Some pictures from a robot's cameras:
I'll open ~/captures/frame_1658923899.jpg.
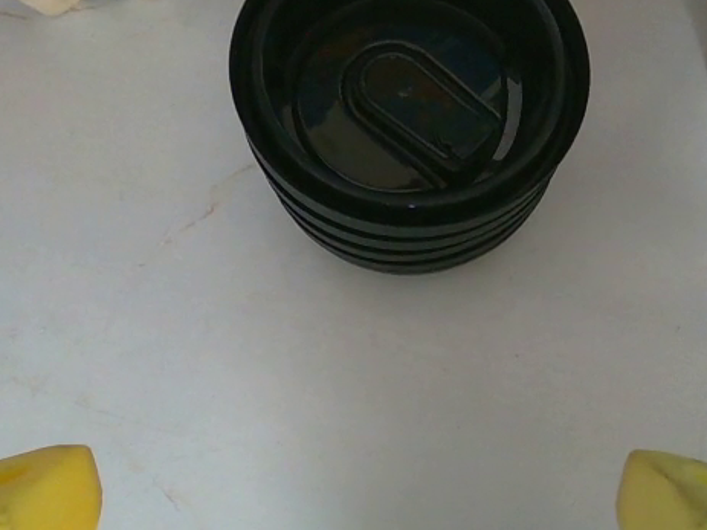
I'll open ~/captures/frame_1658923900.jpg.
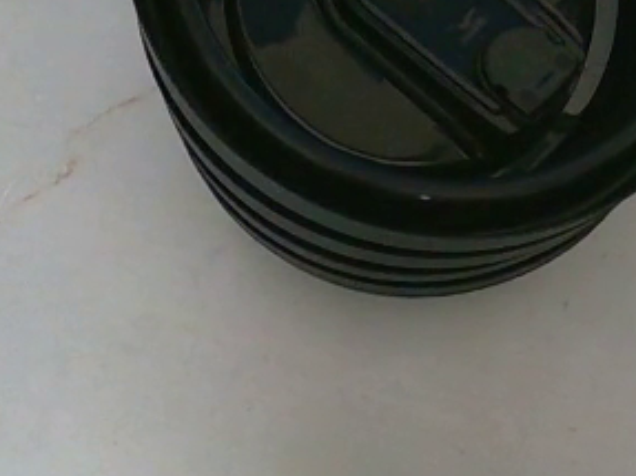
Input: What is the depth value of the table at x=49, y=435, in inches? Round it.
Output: 7
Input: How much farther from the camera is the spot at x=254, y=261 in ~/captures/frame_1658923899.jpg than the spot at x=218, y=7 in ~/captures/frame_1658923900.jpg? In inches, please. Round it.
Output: 3
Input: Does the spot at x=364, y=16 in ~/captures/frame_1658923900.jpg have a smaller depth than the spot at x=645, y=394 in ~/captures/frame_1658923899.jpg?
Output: Yes
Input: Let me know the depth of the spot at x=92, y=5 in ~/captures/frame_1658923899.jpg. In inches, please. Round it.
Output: 10
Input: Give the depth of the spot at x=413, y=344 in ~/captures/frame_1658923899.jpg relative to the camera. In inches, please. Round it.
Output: 8
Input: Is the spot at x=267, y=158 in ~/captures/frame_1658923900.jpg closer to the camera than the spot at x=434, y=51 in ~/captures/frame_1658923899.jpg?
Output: Yes
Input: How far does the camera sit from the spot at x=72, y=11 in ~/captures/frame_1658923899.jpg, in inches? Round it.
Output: 10
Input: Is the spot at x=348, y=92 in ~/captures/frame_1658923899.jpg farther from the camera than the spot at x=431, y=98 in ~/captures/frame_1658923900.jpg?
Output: Yes
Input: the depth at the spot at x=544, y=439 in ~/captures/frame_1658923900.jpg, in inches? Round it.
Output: 7
